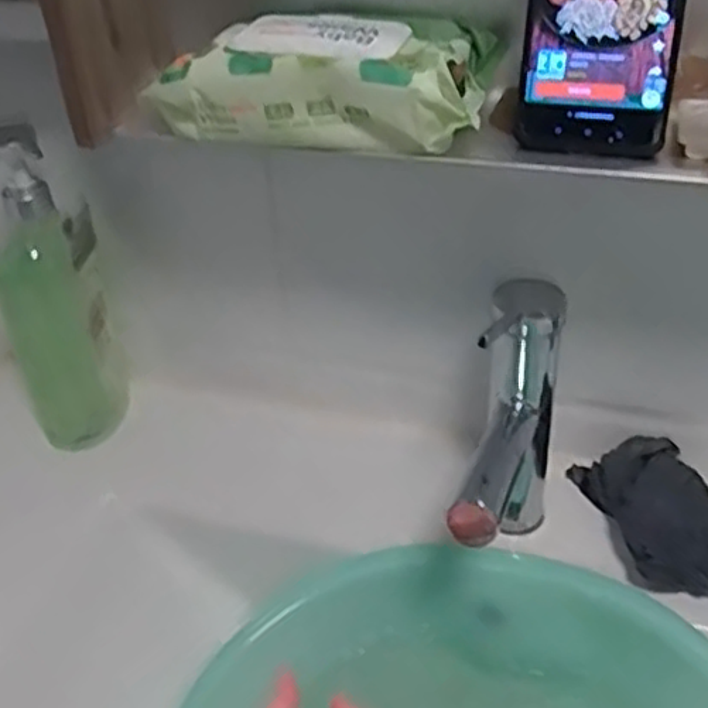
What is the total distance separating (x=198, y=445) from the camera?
729mm

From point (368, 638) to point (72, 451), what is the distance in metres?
0.310

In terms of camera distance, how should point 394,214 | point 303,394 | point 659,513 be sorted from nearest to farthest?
point 659,513 < point 394,214 < point 303,394

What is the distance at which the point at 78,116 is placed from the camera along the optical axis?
0.499m

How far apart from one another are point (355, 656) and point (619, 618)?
0.191 meters

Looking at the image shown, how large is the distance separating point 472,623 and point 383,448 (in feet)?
0.585

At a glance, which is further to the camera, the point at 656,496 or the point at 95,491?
the point at 95,491

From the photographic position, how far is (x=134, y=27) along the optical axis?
54.3 cm

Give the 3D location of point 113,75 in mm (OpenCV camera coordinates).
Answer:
(-151, -175, 527)

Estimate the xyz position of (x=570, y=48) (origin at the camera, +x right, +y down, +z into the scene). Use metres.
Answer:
(0.115, -0.162, 0.445)

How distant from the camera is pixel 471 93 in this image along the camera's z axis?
0.471 m

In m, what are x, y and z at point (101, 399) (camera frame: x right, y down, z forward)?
(-0.219, 0.039, 0.743)

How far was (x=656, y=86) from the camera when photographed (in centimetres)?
43.7

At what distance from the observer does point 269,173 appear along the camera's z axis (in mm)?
623

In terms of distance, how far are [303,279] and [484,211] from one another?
157mm

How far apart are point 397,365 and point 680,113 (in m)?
0.319

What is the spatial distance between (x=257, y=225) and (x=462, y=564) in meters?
0.298

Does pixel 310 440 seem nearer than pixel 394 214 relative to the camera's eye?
No

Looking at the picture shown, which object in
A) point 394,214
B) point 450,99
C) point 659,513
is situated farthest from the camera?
point 394,214

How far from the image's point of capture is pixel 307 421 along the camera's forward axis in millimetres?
714

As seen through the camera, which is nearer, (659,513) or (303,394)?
(659,513)

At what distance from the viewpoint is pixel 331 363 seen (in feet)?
2.375

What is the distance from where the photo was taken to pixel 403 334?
70.2cm
